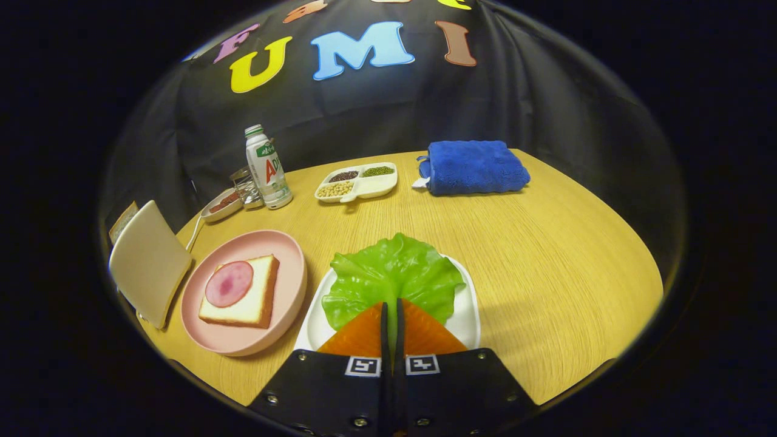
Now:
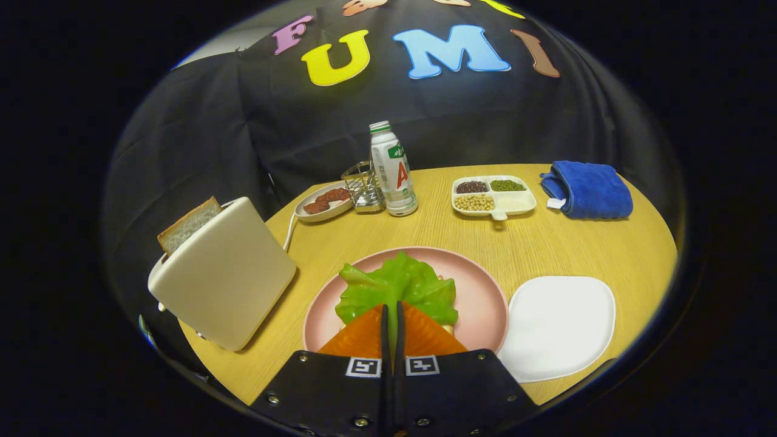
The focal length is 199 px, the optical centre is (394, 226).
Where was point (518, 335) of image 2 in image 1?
hidden
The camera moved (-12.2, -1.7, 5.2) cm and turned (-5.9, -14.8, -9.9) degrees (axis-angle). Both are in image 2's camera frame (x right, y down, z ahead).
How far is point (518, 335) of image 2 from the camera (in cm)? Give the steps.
In image 1: hidden, so can't triangulate
Estimated depth ≈ 12.9 cm
